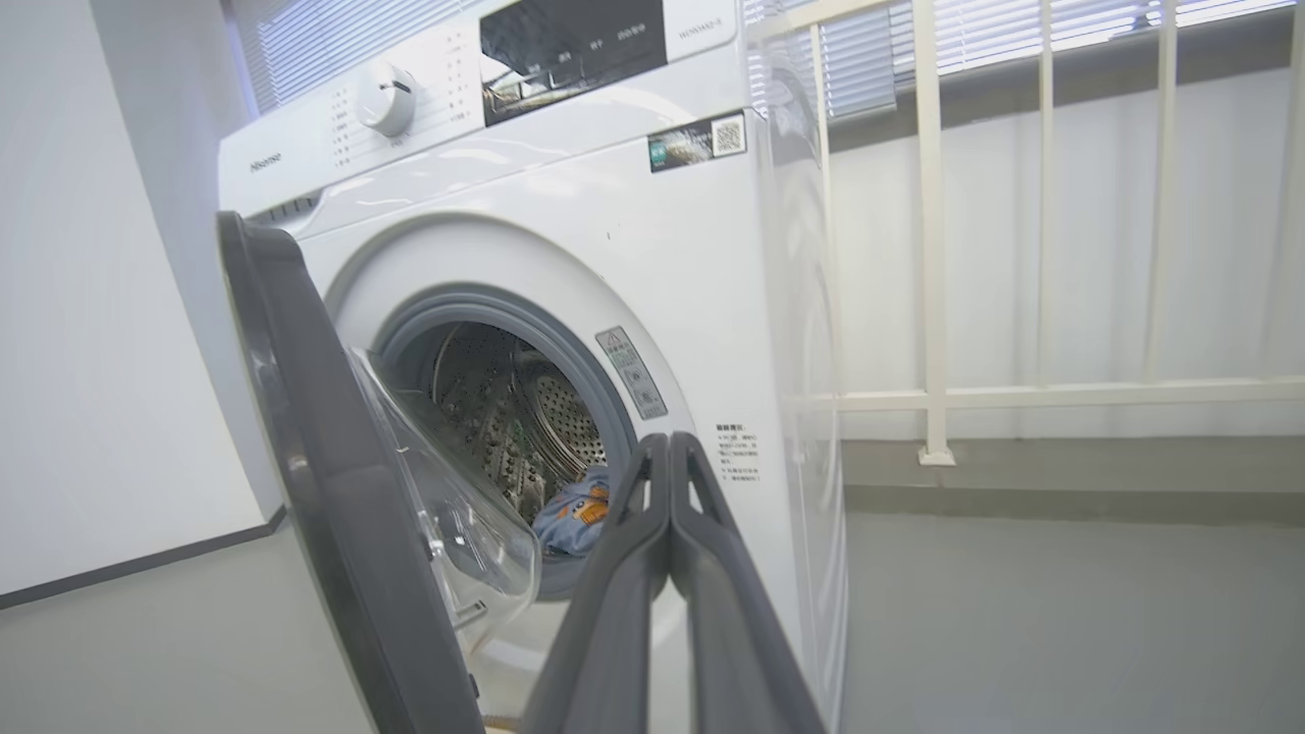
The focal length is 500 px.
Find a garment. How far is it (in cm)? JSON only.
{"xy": [568, 521], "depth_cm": 54.5}
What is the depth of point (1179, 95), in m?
0.826
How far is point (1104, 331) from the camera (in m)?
0.960
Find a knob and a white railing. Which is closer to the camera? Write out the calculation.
Knob: pixel (382, 88), depth ≈ 37.5 cm
White railing: pixel (940, 399), depth ≈ 103.1 cm
Depths: 37.5 < 103.1
Closer to the camera: knob
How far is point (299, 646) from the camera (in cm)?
94.2
